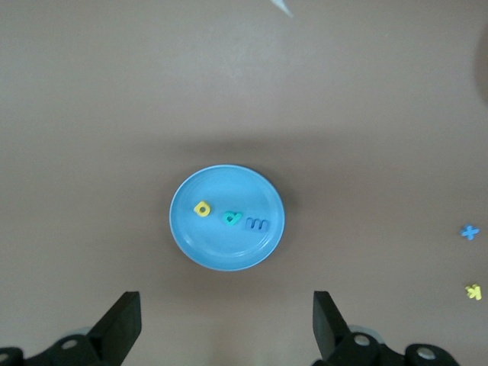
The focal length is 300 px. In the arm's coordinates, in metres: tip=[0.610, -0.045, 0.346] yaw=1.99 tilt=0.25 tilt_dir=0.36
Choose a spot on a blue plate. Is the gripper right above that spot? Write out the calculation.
Blue plate: pixel (226, 211)
Going straight down, the gripper lands at: (242, 153)
Error right in the image ~ -0.032 m
Error up in the image ~ -0.102 m
Image right, in the arm's axes = (cos(yaw), sin(yaw)) = (cos(1.99), sin(1.99)) = (-0.407, 0.913)
Image up, in the arm's axes = (-sin(yaw), cos(yaw)) = (-0.913, -0.407)
Move = error right * image right + error up * image up = -0.032 * (-0.407, 0.913) + (-0.102) * (-0.913, -0.407) = (0.106, 0.012) m
New position = tip + move = (0.610, -0.045) + (0.106, 0.012) = (0.716, -0.033) m
Distance to move = sqrt(0.106**2 + 0.012**2) = 0.107 m
Lined up (within 0.02 m)? 0.107 >= 0.02, so no
